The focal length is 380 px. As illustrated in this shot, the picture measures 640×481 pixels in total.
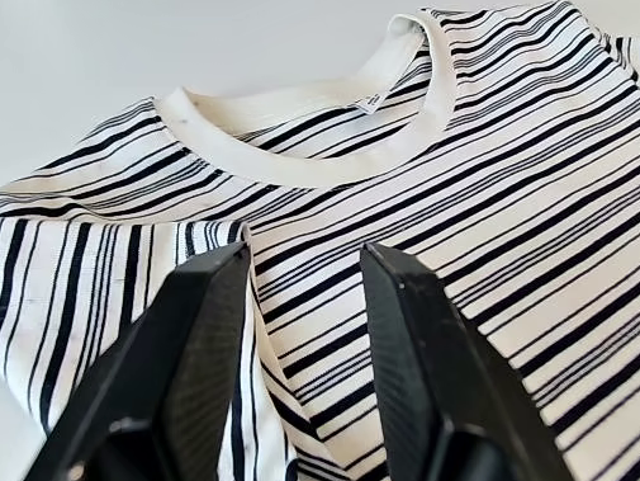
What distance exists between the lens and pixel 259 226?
0.157m

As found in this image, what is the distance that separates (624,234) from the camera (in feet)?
0.538

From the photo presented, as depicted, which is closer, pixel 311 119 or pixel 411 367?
pixel 411 367

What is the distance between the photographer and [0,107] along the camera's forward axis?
0.193 m

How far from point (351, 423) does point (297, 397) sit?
0.019 m

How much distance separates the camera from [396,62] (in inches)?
8.33

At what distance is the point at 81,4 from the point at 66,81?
0.084 meters

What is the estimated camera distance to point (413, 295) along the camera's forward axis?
2.73 inches

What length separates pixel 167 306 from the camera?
66 millimetres

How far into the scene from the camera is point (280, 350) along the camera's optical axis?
13.2 centimetres

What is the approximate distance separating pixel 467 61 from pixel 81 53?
8.72 inches

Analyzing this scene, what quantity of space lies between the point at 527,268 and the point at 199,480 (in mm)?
137

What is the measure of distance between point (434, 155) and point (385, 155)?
23mm

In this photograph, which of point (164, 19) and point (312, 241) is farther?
point (164, 19)

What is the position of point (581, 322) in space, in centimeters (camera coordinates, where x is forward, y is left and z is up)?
(14.0, -9.4, -3.0)

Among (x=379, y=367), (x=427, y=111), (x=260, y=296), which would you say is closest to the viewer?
(x=379, y=367)

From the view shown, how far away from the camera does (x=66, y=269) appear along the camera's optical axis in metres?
0.131

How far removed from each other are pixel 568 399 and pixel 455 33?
20.2 centimetres

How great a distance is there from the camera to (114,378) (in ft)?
0.186

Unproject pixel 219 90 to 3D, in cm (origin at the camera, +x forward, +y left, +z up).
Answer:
(20.8, 5.4, 8.1)

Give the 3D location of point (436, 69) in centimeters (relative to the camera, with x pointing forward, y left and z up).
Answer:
(20.8, -6.3, 9.3)

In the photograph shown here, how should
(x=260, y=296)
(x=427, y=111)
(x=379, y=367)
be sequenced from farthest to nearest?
(x=427, y=111)
(x=260, y=296)
(x=379, y=367)

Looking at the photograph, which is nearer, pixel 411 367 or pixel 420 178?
pixel 411 367
